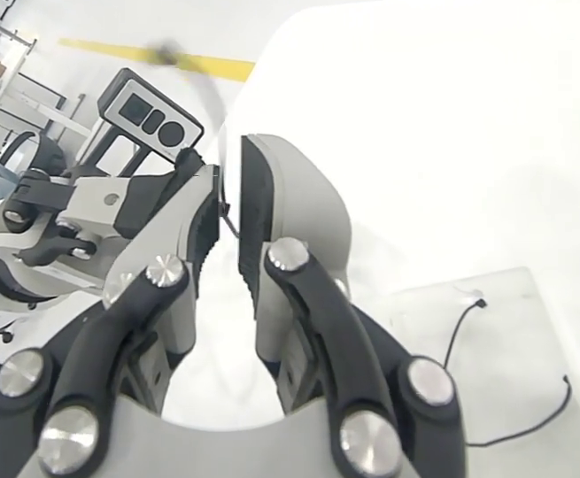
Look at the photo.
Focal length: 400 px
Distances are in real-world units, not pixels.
The point at (498, 232) lies at a distance from the point at (406, 287) of about 6.6 centimeters.
The point at (436, 96) lies at a distance from the point at (569, 135) of about 9.2 centimeters.
The point at (212, 323) lies at a distance from the point at (211, 228) of about 29.4 centimeters.
The point at (569, 135) is at a depth of 26.4 centimeters.
Comparing how far the point at (212, 323) and the point at (436, 96) are from the camera, the farther is the point at (212, 323).
In camera coordinates, the point at (377, 105) has a depth of 35.3 centimeters.
